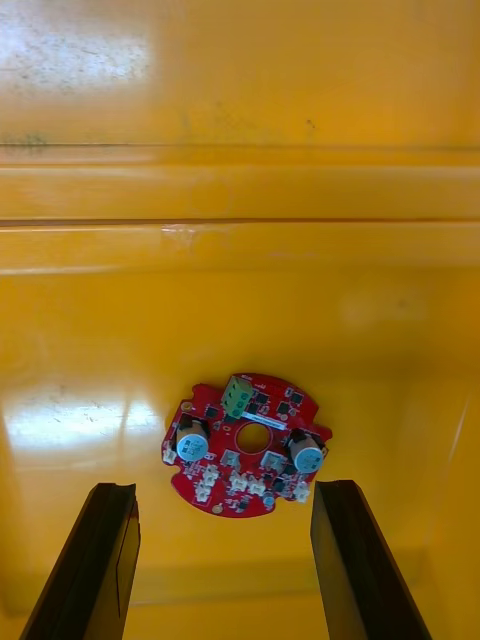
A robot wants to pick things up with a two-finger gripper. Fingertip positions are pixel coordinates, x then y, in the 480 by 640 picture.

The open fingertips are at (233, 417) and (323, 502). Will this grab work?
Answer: No

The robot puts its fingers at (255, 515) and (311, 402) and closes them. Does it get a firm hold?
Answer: Yes

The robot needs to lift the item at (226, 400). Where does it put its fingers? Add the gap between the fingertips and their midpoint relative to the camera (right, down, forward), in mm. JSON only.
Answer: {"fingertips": [[156, 466], [276, 505]], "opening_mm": 81, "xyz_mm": [-7, 106, 235]}

